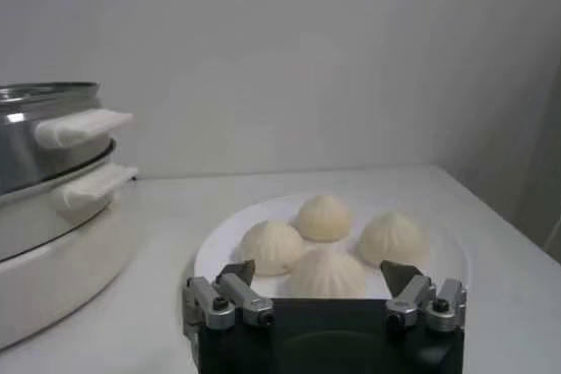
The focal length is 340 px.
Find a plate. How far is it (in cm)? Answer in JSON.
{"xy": [445, 265], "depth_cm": 37.8}
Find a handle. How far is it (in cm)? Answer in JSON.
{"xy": [63, 131], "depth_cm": 29.0}
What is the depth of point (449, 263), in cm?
37.9
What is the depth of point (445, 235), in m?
0.422
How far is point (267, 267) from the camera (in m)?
0.376
